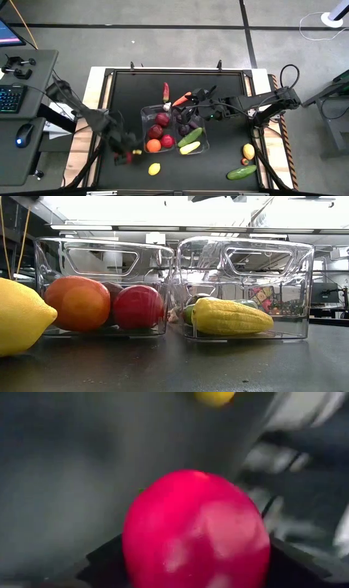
What is the current distance between the fingertips and the red apple located at (195, 542)? A rough figure will do. Reply in plain English.
2 in away.

